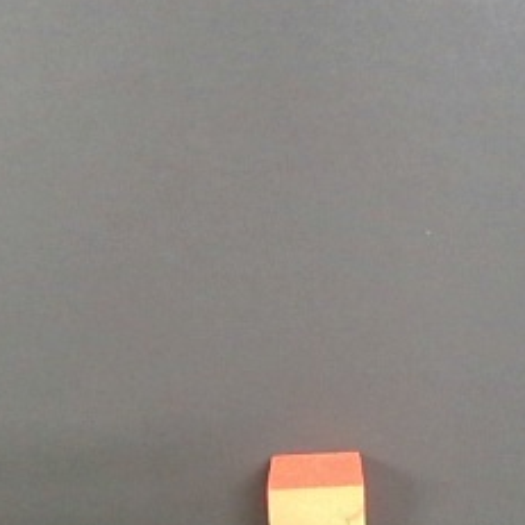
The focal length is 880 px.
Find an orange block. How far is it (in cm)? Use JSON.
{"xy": [314, 492], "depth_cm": 55.5}
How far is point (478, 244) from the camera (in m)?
0.577
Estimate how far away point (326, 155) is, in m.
0.572
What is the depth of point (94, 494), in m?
0.623
